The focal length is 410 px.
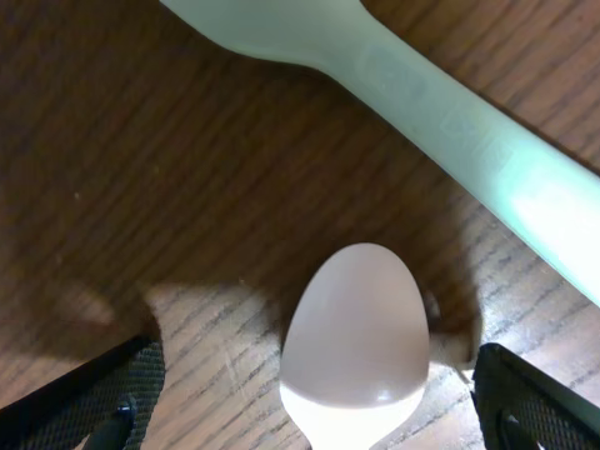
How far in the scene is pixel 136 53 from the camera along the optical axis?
0.253 feet

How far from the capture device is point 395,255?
89mm

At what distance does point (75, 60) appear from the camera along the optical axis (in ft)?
0.255

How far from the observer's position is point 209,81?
0.258 ft

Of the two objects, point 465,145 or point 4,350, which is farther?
point 4,350

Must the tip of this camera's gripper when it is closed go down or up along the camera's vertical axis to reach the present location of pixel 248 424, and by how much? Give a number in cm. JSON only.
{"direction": "down", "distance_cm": 1.8}

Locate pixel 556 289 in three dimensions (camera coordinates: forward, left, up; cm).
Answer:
(9.2, -6.0, -1.5)

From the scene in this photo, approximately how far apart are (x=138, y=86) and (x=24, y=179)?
0.032 metres

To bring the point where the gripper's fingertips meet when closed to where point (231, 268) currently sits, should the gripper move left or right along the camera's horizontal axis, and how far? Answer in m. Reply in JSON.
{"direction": "left", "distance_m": 0.019}

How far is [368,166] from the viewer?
0.083 meters

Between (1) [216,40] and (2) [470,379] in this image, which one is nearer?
(1) [216,40]

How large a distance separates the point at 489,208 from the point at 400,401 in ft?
0.160

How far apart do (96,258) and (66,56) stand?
0.136 feet

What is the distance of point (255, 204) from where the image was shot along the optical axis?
8.6 cm

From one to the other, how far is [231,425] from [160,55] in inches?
3.53

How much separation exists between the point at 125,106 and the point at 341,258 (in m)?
0.053

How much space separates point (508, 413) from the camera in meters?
0.079

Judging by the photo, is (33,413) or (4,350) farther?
(4,350)

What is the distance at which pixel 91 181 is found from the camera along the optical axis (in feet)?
0.280

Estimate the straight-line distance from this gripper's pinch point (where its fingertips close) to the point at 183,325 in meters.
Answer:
0.033

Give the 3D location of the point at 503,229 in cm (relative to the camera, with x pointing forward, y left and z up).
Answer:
(8.7, -4.5, -0.1)

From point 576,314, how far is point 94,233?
0.113 m

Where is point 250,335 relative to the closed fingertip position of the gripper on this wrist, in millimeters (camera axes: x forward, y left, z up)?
(2, 15, 8)

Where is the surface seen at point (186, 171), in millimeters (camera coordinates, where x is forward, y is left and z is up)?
(84, 23, 11)

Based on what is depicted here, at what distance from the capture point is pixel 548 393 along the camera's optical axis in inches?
2.69
